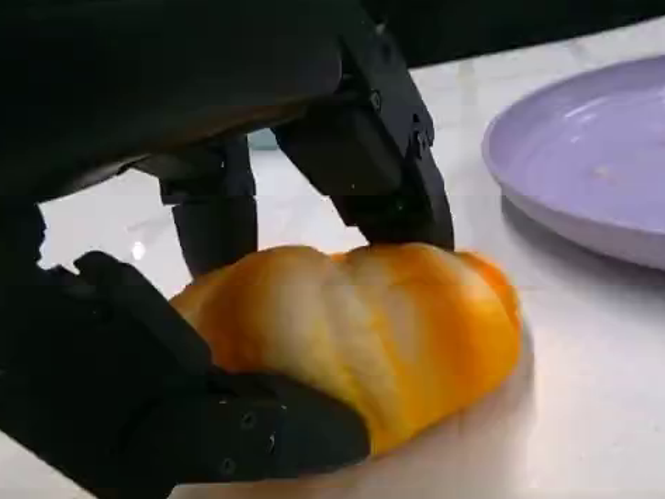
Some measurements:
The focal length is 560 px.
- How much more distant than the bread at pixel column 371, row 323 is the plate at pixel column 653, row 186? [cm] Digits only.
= 9.6
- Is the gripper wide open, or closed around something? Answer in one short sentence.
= The gripper is closed around an object.
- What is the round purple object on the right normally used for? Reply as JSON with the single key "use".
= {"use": "serving food"}
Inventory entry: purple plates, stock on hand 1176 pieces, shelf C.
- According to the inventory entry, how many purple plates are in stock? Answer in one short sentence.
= There are 1176 pieces in stock.
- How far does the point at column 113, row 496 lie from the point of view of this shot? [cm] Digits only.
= 9.0
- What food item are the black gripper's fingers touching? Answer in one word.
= Bread
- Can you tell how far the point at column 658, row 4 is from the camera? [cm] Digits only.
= 67.3
